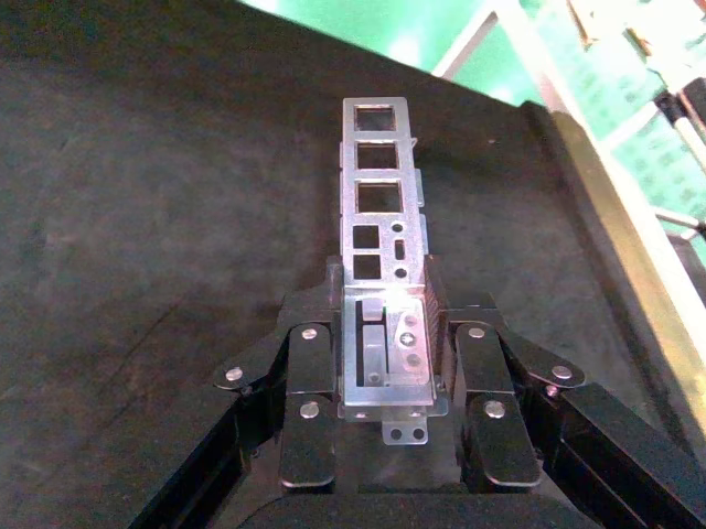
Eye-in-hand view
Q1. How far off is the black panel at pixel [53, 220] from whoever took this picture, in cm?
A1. That's 15.7 centimeters.

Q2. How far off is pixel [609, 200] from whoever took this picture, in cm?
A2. That's 32.6 centimeters.

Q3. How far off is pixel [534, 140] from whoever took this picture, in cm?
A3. That's 32.1 centimeters.

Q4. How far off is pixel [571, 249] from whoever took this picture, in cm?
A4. That's 28.4 centimeters.

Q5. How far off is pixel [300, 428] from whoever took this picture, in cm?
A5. That's 9.4 centimeters.

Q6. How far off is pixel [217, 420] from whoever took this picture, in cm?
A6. That's 9.5 centimeters.

